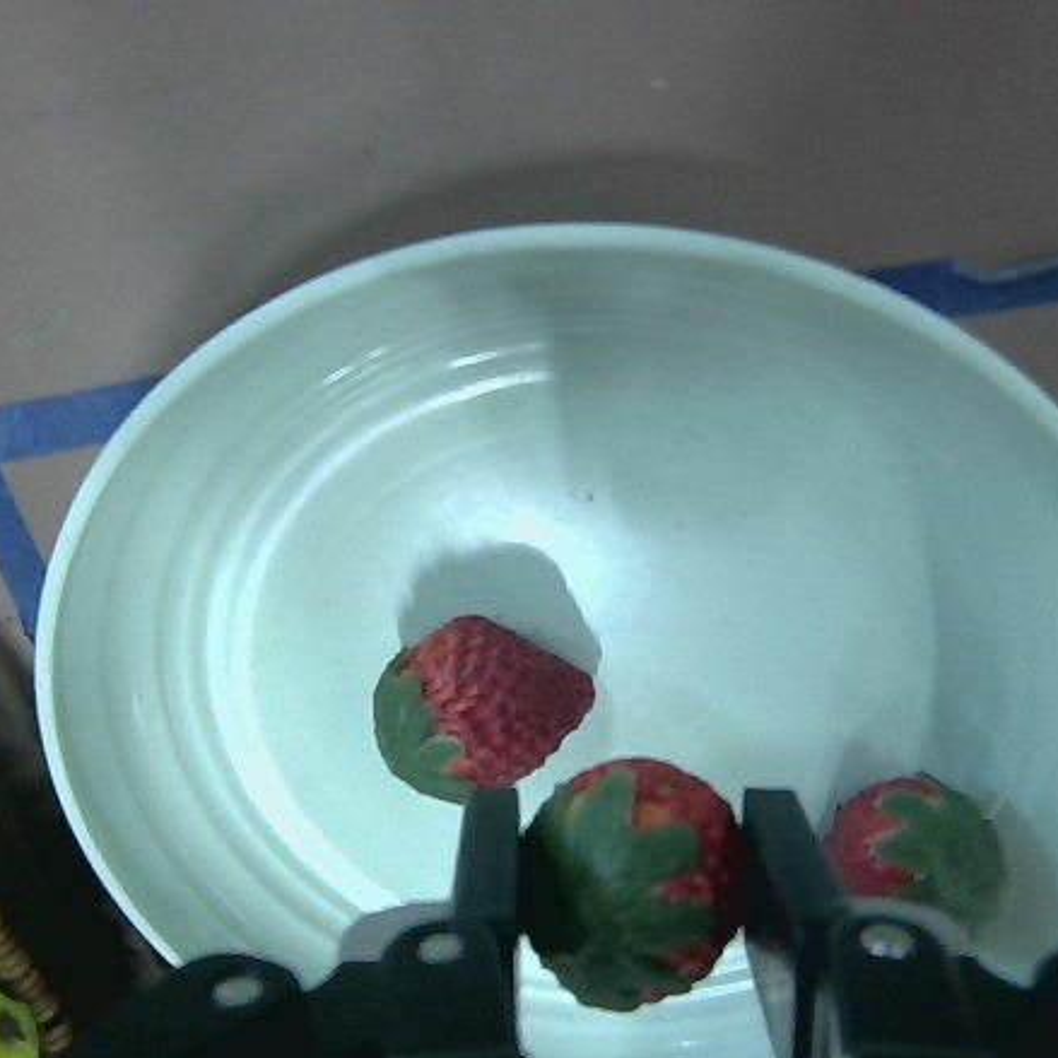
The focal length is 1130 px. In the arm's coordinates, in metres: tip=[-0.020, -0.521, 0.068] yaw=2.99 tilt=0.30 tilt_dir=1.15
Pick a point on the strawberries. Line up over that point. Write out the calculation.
Strawberries: at (630, 876)
Spot straight below the gripper: (635, 848)
Offset right in the picture ≈ 0.000 m
Offset up in the picture ≈ 0.012 m (measured parallel to the ground, though from here the point appears below the landing spot)
Picture right, in the arm's axes = (cos(yaw), sin(yaw)) = (cos(2.99), sin(2.99)) = (-0.989, 0.151)
Picture up, in the arm's axes = (-sin(yaw), cos(yaw)) = (-0.151, -0.989)
Move = offset right × picture right + offset up × picture up = 0.000 × (-0.989, 0.151) + 0.012 × (-0.151, -0.989) = (-0.002, -0.012) m
Target = tip + move = (-0.020, -0.521) + (-0.002, -0.012) = (-0.022, -0.533) m
Distance to move = √((-0.002)² + (-0.012)²) = 0.012 m
Lined up already (within 0.02 m)? 0.012 < 0.02, so yes
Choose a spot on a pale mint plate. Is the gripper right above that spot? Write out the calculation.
Pale mint plate: at (729, 483)
Spot straight below the gripper: (635, 848)
Offset right in the picture ≈ 0.013 m
Offset up in the picture ≈ 0.033 m
Picture right, in the arm's axes = (cos(yaw), sin(yaw)) = (cos(2.99), sin(2.99)) = (-0.989, 0.151)
Picture up, in the arm's axes = (-sin(yaw), cos(yaw)) = (-0.151, -0.989)
Move = offset right × picture right + offset up × picture up = 0.013 × (-0.989, 0.151) + 0.033 × (-0.151, -0.989) = (-0.018, -0.031) m
Target = tip + move = (-0.020, -0.521) + (-0.018, -0.031) = (-0.038, -0.552) m
Distance to move = √((-0.018)² + (-0.031)²) = 0.036 m
Lined up (within 0.02 m)? 0.036 ≥ 0.02, so no
